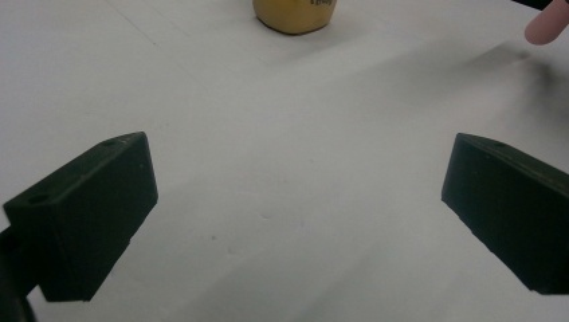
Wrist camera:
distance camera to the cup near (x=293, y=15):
26 cm.
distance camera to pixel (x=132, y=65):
22 cm.
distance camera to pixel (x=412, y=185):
17 cm.
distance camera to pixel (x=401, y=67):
27 cm.
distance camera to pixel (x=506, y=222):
7 cm.
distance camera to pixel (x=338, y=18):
33 cm.
